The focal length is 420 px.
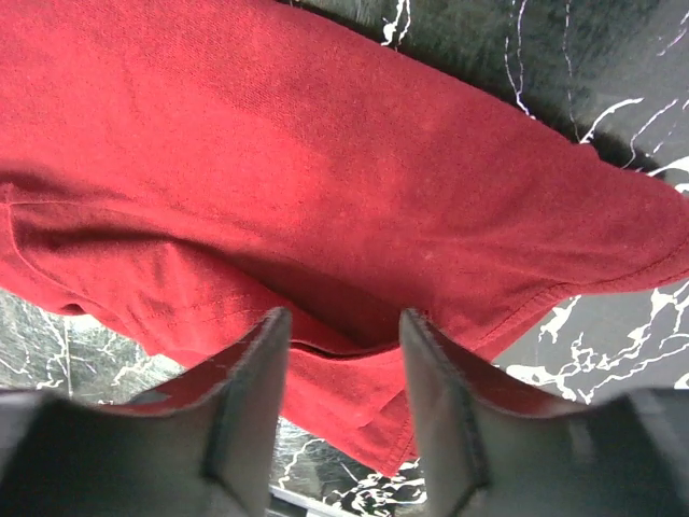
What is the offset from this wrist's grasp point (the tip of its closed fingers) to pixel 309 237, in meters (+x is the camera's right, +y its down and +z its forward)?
(-0.015, -0.031, 0.035)

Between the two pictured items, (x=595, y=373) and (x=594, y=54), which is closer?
(x=594, y=54)

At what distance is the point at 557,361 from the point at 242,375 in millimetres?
181

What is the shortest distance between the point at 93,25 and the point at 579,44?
0.16 meters

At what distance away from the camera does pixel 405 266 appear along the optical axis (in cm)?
18.3

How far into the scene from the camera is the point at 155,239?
19.4 cm

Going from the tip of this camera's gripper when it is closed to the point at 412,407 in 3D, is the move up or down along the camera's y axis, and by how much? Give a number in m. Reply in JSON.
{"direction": "down", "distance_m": 0.025}

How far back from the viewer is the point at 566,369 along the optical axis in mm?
216

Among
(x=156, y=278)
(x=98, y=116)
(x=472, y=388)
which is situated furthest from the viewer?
(x=156, y=278)

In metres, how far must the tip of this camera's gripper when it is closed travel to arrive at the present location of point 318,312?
0.06

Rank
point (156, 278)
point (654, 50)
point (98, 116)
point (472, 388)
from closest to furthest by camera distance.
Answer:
1. point (472, 388)
2. point (654, 50)
3. point (98, 116)
4. point (156, 278)

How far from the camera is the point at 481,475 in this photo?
63 mm

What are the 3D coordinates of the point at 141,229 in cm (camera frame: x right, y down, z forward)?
(-9.8, -1.6, 19.8)

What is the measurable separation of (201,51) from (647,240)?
0.17 meters

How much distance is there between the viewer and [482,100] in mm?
139

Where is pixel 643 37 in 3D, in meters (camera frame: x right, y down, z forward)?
(0.094, -0.072, 0.133)

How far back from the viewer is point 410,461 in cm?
28.6

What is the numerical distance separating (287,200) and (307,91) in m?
0.05

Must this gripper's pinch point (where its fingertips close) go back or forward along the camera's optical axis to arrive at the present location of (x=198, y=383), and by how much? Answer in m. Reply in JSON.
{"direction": "back", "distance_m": 0.066}

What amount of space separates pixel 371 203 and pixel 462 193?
0.04 m

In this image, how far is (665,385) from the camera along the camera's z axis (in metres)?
0.21

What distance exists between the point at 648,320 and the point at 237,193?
0.19 metres

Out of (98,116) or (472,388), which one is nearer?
(472,388)

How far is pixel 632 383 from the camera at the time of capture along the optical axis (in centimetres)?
21.3

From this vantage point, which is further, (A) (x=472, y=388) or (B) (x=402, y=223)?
(B) (x=402, y=223)

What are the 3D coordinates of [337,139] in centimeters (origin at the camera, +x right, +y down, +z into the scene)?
(-0.4, -4.4, 15.1)

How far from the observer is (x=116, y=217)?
19.7 centimetres
